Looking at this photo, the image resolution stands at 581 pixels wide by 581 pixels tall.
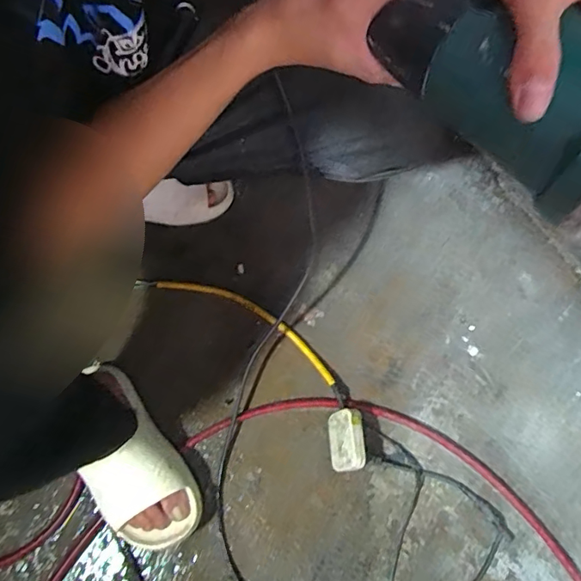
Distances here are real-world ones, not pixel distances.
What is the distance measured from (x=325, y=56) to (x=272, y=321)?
19.61 inches

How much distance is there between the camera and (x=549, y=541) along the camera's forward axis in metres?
0.72

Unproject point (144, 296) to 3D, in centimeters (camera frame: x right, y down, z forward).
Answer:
(-22.9, 0.9, 79.4)

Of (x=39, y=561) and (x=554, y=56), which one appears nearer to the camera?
(x=554, y=56)

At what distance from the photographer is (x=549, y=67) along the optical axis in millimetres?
254

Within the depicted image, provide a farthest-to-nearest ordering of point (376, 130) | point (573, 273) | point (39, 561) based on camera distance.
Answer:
point (573, 273) → point (39, 561) → point (376, 130)

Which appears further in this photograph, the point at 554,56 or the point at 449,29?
the point at 449,29

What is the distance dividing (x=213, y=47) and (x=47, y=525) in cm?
68.0

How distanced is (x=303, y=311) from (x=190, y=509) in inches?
12.89

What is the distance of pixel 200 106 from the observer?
0.37 metres

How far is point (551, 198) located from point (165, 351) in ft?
2.01

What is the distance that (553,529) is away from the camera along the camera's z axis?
0.72 metres

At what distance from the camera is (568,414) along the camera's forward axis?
0.76 meters

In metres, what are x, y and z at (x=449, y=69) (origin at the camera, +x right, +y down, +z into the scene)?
(0.091, -0.127, 0.289)

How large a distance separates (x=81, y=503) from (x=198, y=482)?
16.6 cm

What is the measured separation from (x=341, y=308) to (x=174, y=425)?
311 millimetres

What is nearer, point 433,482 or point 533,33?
point 533,33

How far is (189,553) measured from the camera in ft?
2.29

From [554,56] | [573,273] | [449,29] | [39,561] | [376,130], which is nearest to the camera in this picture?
[554,56]

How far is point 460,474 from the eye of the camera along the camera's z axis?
2.429 ft

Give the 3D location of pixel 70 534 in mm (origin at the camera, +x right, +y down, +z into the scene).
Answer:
(-307, 341, 707)

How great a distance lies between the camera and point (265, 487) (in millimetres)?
736

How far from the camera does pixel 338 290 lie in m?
0.82
